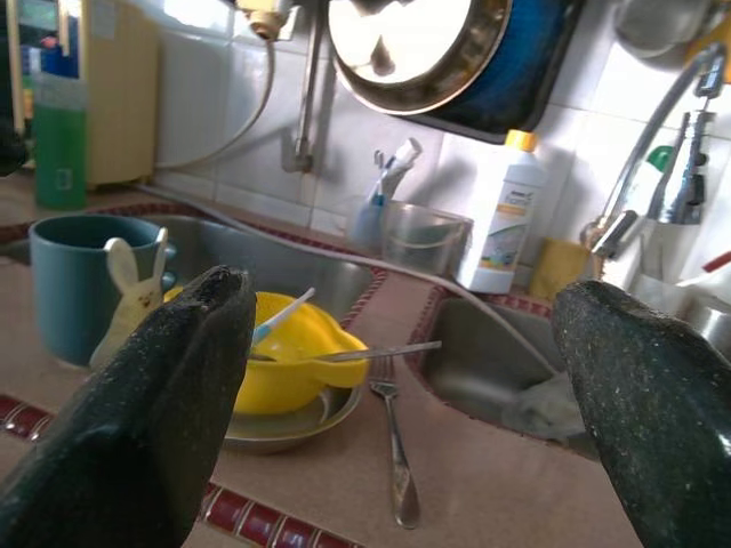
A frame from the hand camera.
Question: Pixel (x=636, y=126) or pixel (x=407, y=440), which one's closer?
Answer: pixel (x=407, y=440)

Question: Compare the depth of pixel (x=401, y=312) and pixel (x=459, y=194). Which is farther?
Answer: pixel (x=459, y=194)

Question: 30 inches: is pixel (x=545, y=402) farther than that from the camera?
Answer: no

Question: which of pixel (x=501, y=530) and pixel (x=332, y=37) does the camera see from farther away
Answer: pixel (x=332, y=37)

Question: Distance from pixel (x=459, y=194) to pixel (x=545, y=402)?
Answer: 12.9 inches

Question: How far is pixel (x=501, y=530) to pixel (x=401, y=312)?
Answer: 11.6 inches

